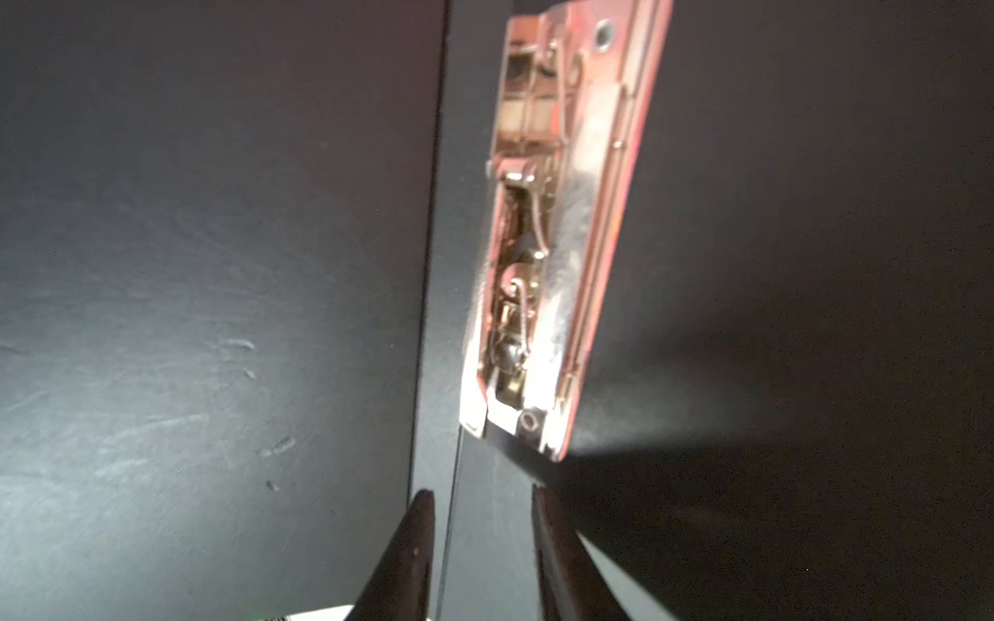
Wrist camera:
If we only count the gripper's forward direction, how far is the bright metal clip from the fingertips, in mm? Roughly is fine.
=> 25 mm.
